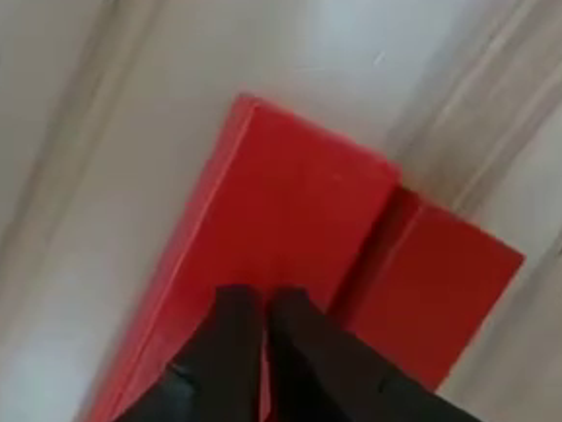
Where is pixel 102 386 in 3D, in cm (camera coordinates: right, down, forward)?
(-3.6, 3.5, 12.4)

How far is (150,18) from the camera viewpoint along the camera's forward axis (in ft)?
0.346

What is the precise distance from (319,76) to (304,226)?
29 mm

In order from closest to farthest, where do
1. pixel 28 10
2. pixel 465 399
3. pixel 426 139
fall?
pixel 28 10
pixel 426 139
pixel 465 399

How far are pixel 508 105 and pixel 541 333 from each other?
0.052 meters

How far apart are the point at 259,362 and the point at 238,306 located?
1.8 centimetres

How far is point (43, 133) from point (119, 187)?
1.7 centimetres

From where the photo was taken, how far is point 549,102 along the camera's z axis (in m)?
0.127

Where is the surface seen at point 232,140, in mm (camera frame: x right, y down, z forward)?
(-8, -12, 103)

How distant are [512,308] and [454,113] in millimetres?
45

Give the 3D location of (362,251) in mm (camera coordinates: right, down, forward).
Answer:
(14, 7, 113)

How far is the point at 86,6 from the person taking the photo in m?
0.102

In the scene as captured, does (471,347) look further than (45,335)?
Yes

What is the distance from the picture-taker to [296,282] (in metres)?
0.109

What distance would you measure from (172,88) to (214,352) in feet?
0.169

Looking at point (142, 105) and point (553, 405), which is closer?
point (142, 105)

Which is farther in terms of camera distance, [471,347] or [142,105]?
[471,347]

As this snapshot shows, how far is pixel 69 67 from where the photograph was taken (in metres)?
0.105

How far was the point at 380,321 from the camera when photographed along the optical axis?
115 millimetres

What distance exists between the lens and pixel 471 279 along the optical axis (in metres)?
0.116

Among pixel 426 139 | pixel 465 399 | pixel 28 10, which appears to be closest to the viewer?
pixel 28 10

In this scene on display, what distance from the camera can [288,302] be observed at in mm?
99

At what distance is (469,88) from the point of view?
122 mm
